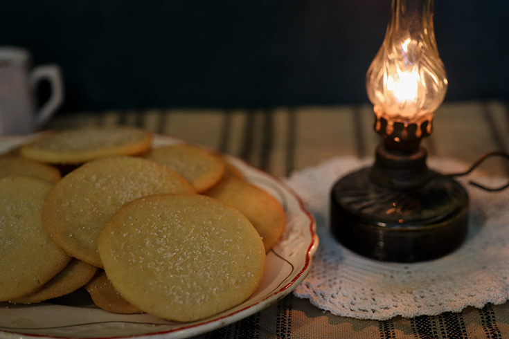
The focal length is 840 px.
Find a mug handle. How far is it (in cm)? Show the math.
Position in the image: (55, 90)
Endpoints: (46, 121), (48, 65)
Size in the image = sqrt((48 - 46)^2 + (121 - 65)^2) = 56 px
True size: about 4.3 cm
Depth = focal length * true size / size in the image = 840 * 4.3 / 56 = 64.5 cm
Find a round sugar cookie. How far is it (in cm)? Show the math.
Position in the image: (181, 255)
Endpoints: (100, 245), (263, 266)
Size in the image = sqrt((263 - 100)^2 + (266 - 245)^2) = 164 px
True size: about 8.0 cm
Depth = focal length * true size / size in the image = 840 * 8.0 / 164 = 41.0 cm
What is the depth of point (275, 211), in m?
0.466
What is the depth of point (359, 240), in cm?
46.8
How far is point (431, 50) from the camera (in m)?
0.454
